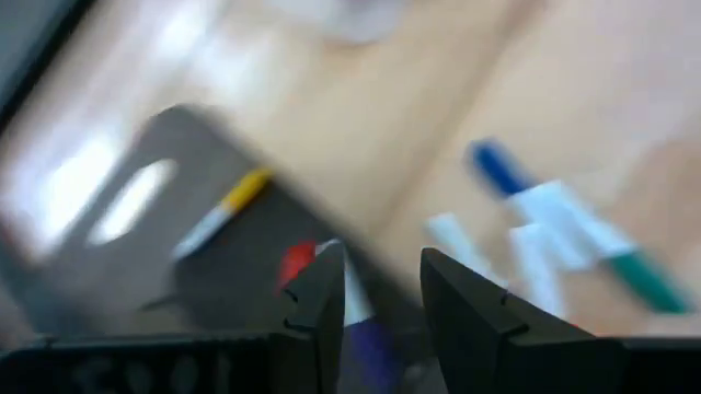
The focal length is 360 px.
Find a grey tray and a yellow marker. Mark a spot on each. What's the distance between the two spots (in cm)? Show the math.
Grey tray: at (236, 279), depth ≈ 24.6 cm
Yellow marker: at (225, 208), depth ≈ 25.3 cm
Difference across the image ≈ 5.0 cm
Depth difference = 25.3 - 24.6 = 0.7 cm
Total distance = √(difference across the image² + depth difference²) = √(5.0² + 0.7²) = 5.0 cm
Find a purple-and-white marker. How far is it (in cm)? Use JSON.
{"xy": [362, 327], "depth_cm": 21.7}
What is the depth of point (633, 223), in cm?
18.9
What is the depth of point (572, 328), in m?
0.062
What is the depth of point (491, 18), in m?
0.229
